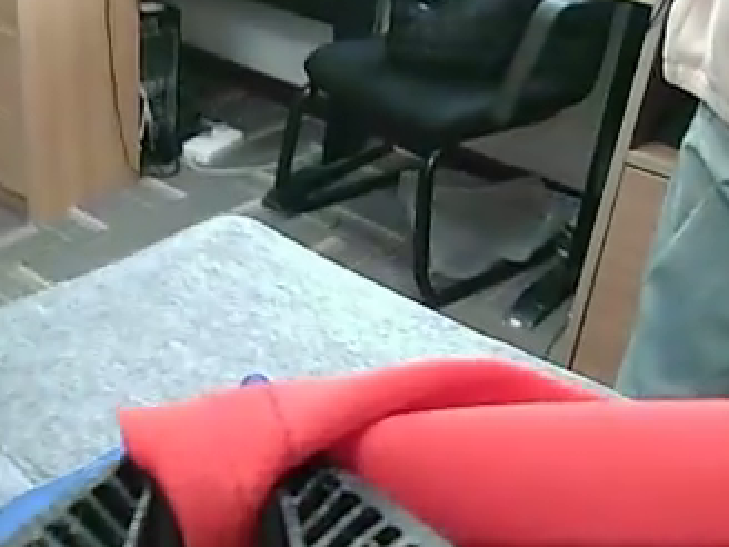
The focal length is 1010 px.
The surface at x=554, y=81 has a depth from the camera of 190cm.
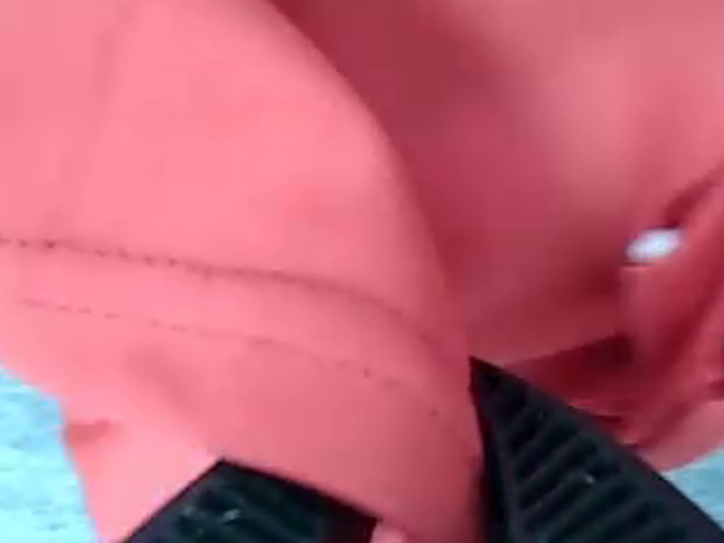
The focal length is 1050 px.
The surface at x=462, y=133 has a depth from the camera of 14cm.
